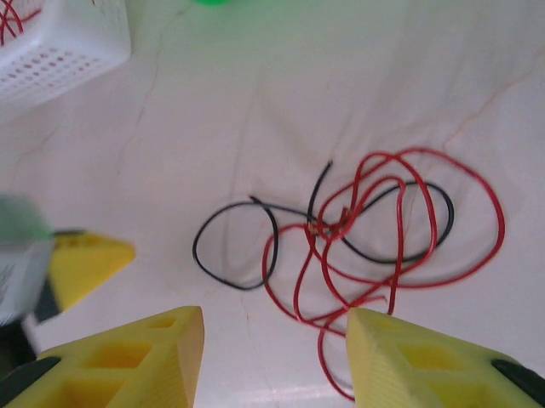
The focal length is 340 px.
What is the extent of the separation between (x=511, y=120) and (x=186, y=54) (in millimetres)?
258

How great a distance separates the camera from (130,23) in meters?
0.327

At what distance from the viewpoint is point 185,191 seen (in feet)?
0.969

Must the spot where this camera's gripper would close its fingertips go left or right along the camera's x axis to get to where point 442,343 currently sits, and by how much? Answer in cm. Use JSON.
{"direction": "right", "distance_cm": 3.5}

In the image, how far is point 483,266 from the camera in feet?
0.673

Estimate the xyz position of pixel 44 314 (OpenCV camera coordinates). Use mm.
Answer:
(-151, 74, 222)

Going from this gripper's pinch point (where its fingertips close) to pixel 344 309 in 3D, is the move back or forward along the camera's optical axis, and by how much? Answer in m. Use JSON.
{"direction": "forward", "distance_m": 0.144}

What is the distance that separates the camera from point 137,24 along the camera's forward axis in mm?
323

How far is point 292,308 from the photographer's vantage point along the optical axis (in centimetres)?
25.4

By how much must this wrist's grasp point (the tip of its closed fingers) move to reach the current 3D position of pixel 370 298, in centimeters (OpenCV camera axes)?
(6.7, 3.2, 13.7)

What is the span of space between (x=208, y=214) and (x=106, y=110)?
0.162 meters

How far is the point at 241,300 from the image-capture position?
10.65 inches

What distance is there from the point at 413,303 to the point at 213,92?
227 millimetres

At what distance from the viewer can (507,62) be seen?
20.5cm

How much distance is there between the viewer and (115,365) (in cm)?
7.3

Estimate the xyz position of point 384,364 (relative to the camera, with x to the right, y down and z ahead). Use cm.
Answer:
(2.2, 3.2, 6.5)

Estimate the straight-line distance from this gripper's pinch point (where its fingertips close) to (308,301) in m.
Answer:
0.162

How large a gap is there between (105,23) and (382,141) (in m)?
0.241

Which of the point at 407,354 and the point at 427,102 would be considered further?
the point at 427,102

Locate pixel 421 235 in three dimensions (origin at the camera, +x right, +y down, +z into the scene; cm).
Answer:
(10.0, 2.1, 22.1)

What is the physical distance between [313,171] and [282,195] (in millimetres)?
31

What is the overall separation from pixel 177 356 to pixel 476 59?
0.241 metres

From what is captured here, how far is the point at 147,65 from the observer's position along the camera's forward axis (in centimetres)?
31.7

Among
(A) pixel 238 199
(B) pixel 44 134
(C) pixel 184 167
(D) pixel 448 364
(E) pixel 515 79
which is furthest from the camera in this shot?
(B) pixel 44 134

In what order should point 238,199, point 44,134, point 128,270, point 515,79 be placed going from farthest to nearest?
point 44,134 > point 128,270 > point 238,199 > point 515,79

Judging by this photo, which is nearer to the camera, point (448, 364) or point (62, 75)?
point (448, 364)

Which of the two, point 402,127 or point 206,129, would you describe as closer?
point 402,127
